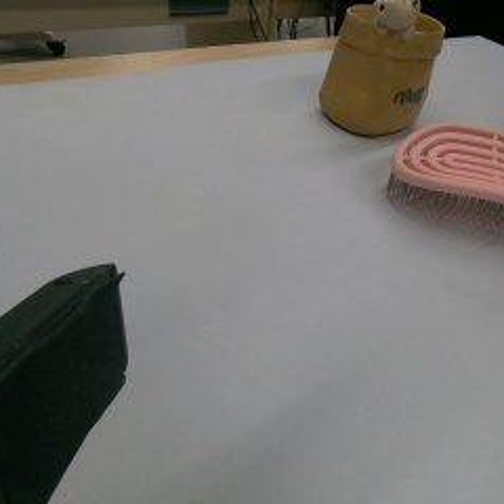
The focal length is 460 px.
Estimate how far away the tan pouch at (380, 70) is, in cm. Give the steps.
True size: about 7.5 cm
Endpoints: (332, 54), (428, 86)
Size in pixels = sqrt((428 - 332)^2 + (86 - 54)^2) = 101 px
Distance from the camera = focal length * true size / size in pixels = 460 * 7.5 / 101 = 34.2 cm
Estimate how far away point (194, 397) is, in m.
0.17
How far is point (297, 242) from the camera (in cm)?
24.4
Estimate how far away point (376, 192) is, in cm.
29.3
